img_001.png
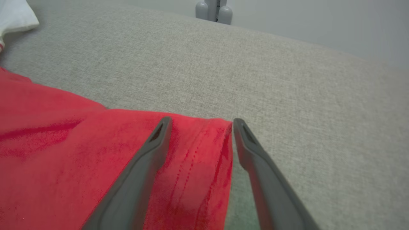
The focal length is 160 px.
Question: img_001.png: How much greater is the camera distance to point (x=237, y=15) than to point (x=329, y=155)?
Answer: 33.2 cm.

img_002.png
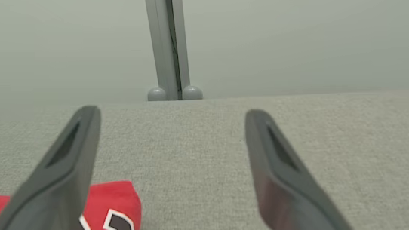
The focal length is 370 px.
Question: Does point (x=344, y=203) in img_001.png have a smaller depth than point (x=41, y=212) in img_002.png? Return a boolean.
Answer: False

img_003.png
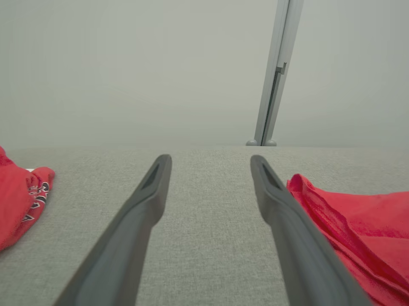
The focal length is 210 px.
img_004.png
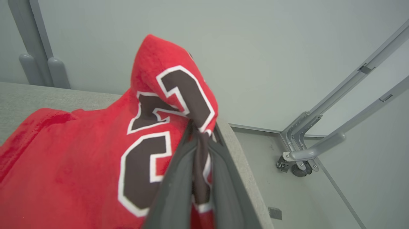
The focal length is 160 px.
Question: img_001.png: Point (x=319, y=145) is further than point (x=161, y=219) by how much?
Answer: 3.4 cm.

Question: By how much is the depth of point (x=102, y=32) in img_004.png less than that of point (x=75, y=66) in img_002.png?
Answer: 33.3 cm.

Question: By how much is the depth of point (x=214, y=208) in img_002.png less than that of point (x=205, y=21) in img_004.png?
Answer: 15.1 cm.

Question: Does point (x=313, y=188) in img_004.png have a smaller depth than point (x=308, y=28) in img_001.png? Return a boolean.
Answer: False

